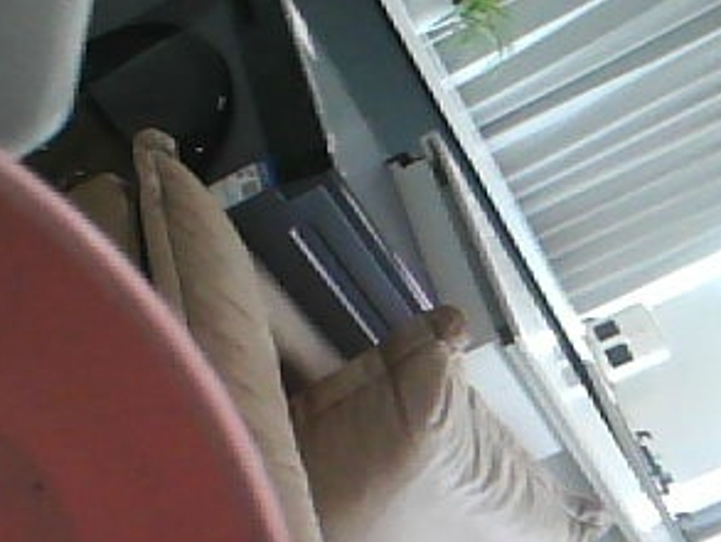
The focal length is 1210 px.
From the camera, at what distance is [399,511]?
5.641ft

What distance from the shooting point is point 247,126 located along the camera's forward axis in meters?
1.892

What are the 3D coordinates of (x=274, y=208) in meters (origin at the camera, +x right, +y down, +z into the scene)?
(-0.129, -0.094, 1.818)

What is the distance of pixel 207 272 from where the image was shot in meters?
1.541

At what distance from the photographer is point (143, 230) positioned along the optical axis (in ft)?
5.098

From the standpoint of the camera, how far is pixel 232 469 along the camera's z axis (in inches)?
4.90

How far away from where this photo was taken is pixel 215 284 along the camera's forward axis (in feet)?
5.026

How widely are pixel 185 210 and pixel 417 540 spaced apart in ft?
2.013

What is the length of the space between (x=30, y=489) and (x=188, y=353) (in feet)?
0.164

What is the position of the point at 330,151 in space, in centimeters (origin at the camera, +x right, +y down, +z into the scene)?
(-4.5, -17.9, 183.7)

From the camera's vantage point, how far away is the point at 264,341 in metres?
1.534

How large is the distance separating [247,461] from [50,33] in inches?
36.12

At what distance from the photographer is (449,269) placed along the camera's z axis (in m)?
2.371

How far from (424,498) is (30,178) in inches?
65.09

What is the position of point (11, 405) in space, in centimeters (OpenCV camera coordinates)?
(-4.8, 1.8, 16.2)

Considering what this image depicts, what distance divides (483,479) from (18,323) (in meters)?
1.736

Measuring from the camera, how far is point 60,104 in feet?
3.275

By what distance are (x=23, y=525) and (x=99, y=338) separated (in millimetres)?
39
